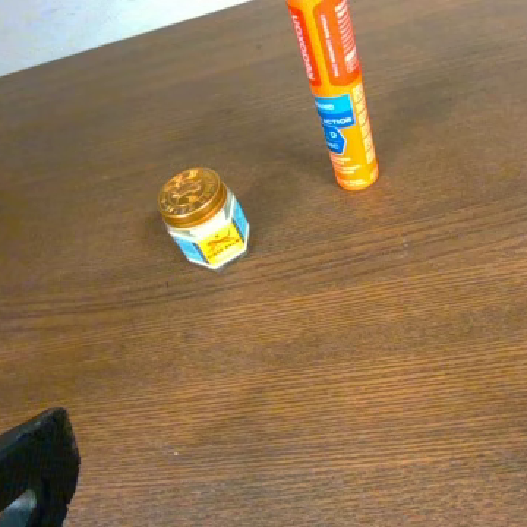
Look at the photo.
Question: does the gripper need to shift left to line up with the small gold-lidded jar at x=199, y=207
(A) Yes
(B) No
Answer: (A)

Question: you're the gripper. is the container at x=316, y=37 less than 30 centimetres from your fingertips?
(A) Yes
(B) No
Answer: (A)

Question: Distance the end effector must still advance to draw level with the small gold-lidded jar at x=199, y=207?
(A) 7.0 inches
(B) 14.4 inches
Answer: (A)

